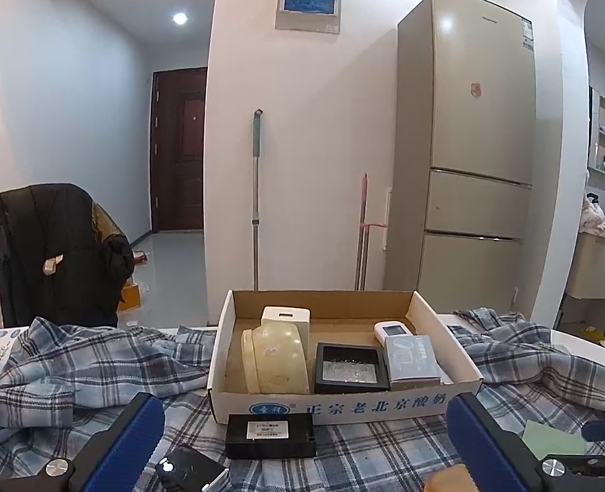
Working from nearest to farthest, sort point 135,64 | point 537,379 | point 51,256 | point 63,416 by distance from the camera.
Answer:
1. point 63,416
2. point 537,379
3. point 51,256
4. point 135,64

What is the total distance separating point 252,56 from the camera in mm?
1495

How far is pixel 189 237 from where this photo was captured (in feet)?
13.052

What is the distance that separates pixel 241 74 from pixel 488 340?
159.4cm

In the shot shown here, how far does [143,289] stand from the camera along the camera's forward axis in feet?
7.805

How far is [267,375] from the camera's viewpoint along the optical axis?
239mm

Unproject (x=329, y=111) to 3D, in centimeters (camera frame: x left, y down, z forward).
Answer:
(-13.0, -66.8, 158.9)

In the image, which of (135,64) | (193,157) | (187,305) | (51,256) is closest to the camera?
(51,256)

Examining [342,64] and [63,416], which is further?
[342,64]

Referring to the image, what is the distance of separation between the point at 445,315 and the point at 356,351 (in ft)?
0.732

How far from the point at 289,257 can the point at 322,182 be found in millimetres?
420

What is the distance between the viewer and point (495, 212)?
4.126 ft

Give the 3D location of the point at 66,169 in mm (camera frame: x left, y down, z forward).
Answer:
(1811, -661, 2130)

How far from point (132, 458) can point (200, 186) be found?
14.062 ft

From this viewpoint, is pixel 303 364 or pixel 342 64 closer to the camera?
pixel 303 364

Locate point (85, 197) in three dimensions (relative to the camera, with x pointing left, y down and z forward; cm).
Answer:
(89.7, -23.5, 119.9)

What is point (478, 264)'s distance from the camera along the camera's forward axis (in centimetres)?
131.4

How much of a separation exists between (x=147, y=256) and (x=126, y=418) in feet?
11.385

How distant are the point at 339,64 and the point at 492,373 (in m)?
1.614

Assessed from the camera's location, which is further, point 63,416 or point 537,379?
point 537,379

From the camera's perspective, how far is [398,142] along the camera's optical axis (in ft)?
5.229

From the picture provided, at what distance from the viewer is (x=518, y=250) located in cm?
131.0

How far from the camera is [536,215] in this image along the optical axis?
4.824ft
